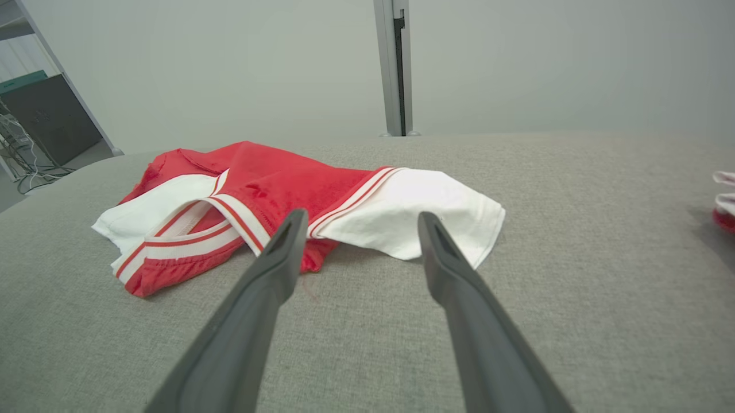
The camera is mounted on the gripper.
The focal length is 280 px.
> Estimate the camera's range to the spot at pixel (x=615, y=120). In metres, please.
0.585 m
> Taking depth into account, what's the distance between the spot at pixel (x=494, y=79) and the spot at pixel (x=93, y=388) in metres?
0.733 m
> Which one is more in the foreground, the spot at pixel (x=674, y=339) or the spot at pixel (x=89, y=247)?
The spot at pixel (x=674, y=339)
> Distance from the spot at pixel (x=615, y=120) to the spot at pixel (x=118, y=397) in metres?
0.860 m
> Does the camera see the spot at pixel (x=118, y=397) at a greater distance than the spot at pixel (x=494, y=79)? (Y/N)
N
> Tell me the distance from the viewpoint to the spot at pixel (x=93, y=388). In metres, please.
0.168 m
> Please compute the straight-line distance between the spot at pixel (x=89, y=247) and the spot at pixel (x=586, y=241). In metres, please.
0.457 m
